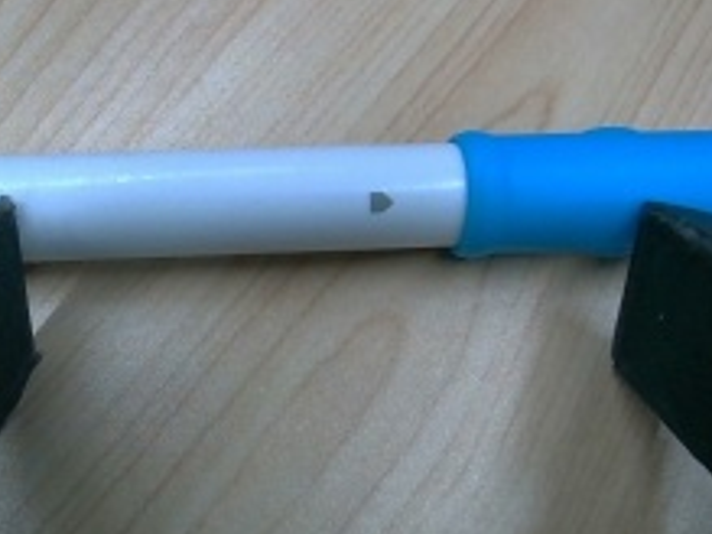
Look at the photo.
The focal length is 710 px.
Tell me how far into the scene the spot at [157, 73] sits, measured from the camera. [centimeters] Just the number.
11.5
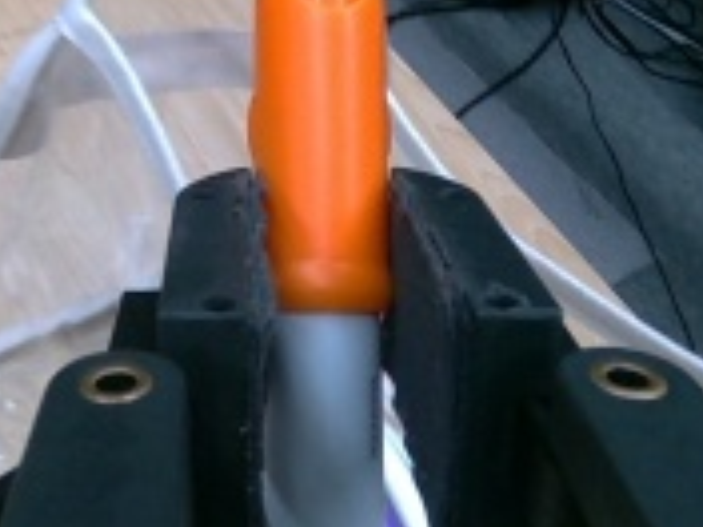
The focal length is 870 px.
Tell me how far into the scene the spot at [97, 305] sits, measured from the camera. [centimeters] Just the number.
39.7
